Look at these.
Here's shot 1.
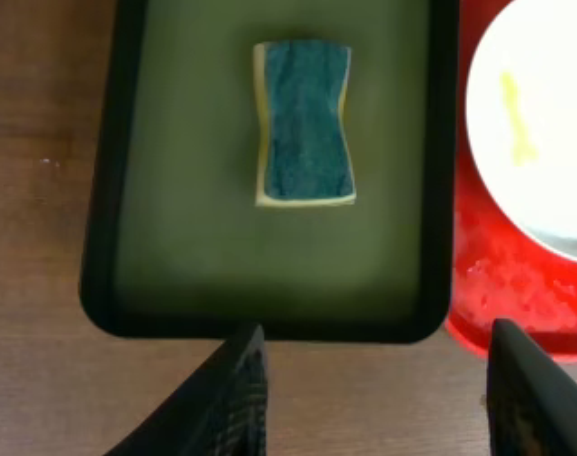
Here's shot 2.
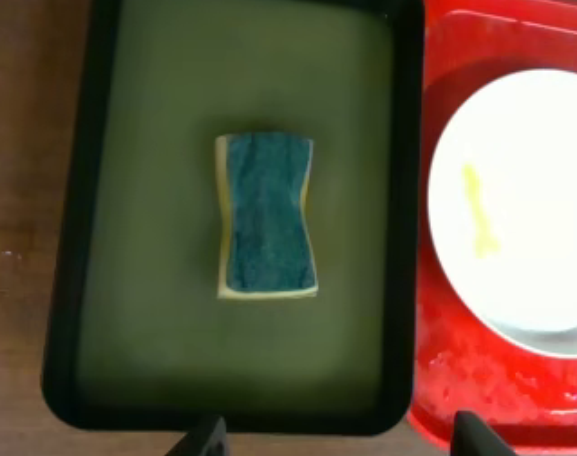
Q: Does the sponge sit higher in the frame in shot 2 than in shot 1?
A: No
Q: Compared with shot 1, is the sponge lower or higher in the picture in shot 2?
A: Lower
